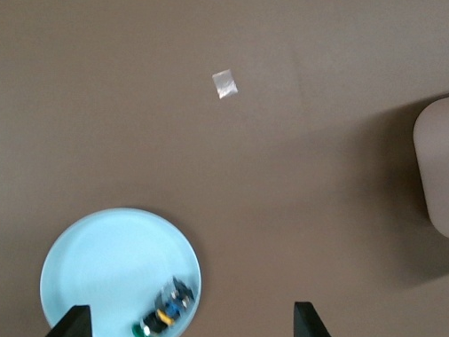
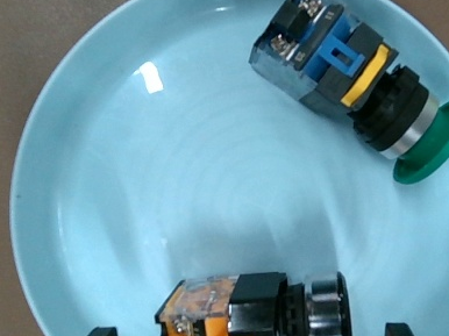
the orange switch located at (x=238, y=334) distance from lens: 15.2 cm.
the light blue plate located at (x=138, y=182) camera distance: 18.7 cm.
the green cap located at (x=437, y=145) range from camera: 15.5 cm.
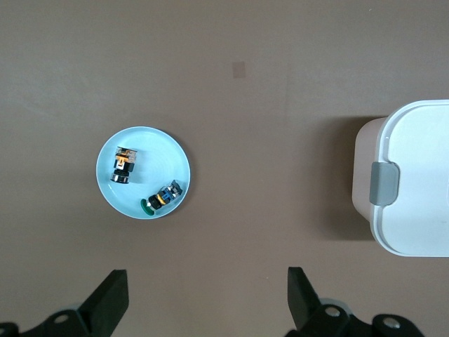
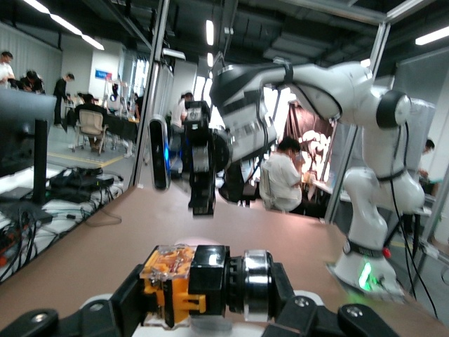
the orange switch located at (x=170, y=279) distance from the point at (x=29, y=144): 121.0 cm.
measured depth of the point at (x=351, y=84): 63.9 cm.
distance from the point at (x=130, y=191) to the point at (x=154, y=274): 145.4 cm.
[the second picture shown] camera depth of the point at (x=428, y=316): 18.2 cm.
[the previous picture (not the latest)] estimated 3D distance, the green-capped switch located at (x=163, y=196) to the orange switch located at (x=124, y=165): 9.3 cm.
